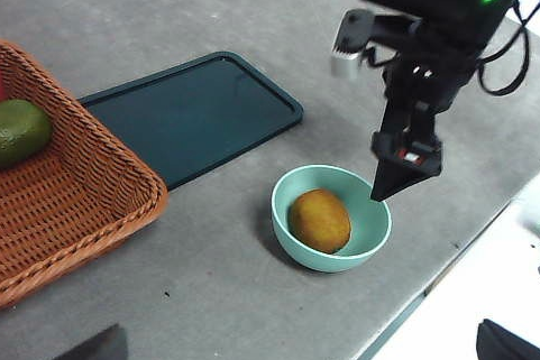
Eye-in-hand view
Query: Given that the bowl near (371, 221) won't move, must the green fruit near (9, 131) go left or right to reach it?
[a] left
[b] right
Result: b
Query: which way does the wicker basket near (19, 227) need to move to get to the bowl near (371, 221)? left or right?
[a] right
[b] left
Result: a
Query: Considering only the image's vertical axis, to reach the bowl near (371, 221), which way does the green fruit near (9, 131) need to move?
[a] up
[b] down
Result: b
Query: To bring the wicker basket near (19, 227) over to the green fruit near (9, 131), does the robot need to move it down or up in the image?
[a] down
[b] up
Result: b
